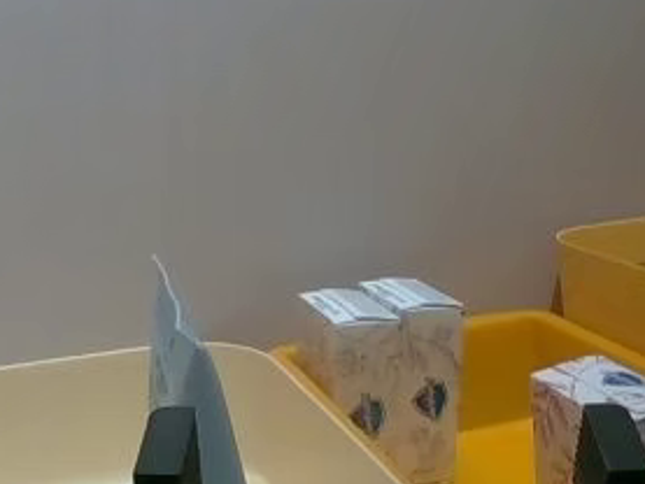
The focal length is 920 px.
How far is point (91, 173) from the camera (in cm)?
46.4
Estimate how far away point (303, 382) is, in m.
0.47
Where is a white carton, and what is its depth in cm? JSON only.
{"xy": [420, 438], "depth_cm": 47.2}
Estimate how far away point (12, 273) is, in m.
0.46
